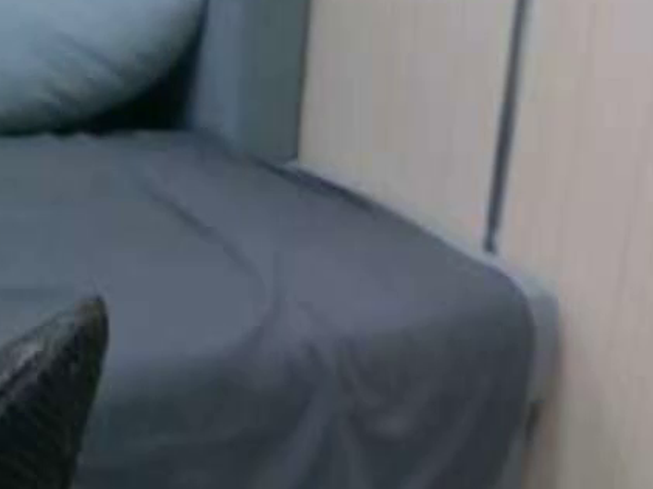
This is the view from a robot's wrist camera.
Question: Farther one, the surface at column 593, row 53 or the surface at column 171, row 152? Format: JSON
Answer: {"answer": "surface at column 171, row 152"}

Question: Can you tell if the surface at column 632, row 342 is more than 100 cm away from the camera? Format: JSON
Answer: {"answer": false}

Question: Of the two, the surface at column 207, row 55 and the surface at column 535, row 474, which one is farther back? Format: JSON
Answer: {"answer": "surface at column 207, row 55"}

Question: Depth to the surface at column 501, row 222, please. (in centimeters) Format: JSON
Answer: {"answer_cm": 100.6}

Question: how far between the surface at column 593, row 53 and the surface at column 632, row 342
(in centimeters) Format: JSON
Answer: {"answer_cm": 25.8}

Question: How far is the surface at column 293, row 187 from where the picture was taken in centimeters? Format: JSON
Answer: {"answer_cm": 112.4}

